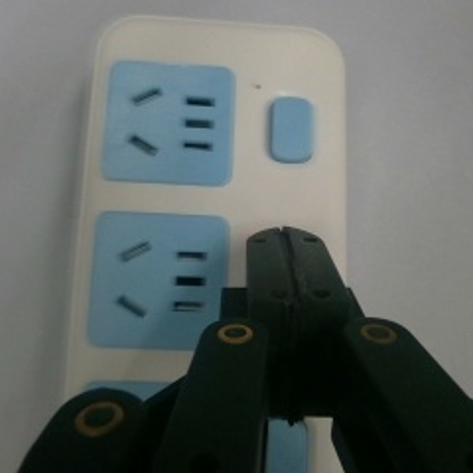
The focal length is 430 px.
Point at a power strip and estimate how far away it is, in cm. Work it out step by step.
Position in the image: (215, 162)
Edges: (80, 204), (344, 220)
Size in the image = sqrt((344 - 80)^2 + (220 - 204)^2) = 264 px
True size ≈ 7.1 cm
Distance = focal length * true size / size in the image = 430 * 7.1 / 264 = 11.6 cm
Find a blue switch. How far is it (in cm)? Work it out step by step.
Position in the image: (290, 123)
Edges: (291, 97), (291, 162)
Size in the image = 162 - 97 = 65 px
True size ≈ 1.9 cm
Distance = focal length * true size / size in the image = 430 * 1.9 / 65 = 12.6 cm
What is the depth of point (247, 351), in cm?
6.6
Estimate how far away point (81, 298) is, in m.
0.111
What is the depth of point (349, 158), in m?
0.150
